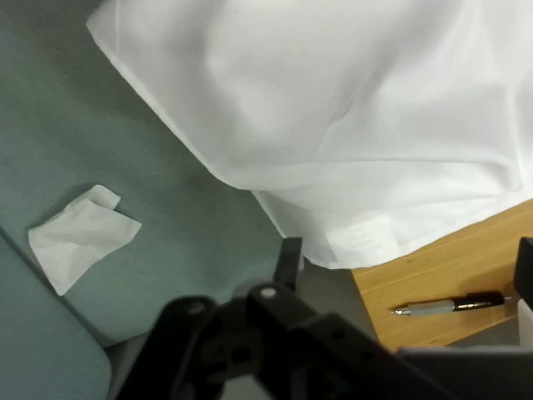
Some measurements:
> How far is the pillow case @ x=362, y=108 from the white scrap @ x=79, y=235? Tell me briefly.
Straight line: 484 millimetres.
> Estimate the white scrap @ x=79, y=235's real width, not how big it looks in the image. Tell me briefly.
It measures about 127 millimetres.
> What's the z-distance of the pillow case @ x=362, y=108 from the camera? Tell me briefly.
About 326 millimetres.
> what depth is the white scrap @ x=79, y=235 at
Tell me briefly.
Maybe 601 millimetres.
